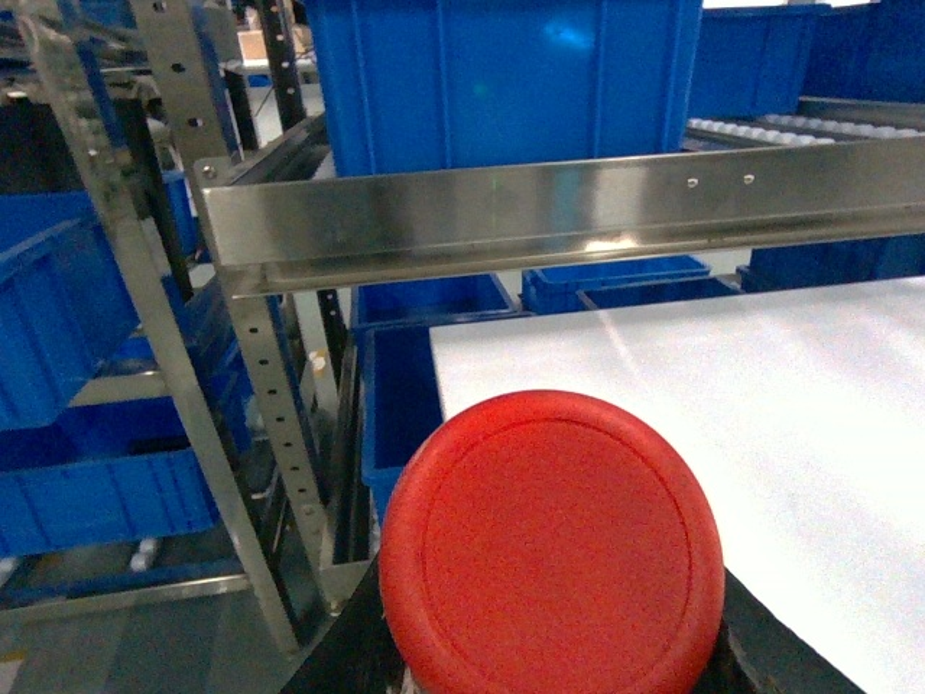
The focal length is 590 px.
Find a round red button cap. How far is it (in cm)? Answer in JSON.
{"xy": [552, 547], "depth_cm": 6.7}
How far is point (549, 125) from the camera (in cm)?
51.2
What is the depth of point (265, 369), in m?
0.756
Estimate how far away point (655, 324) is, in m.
0.626
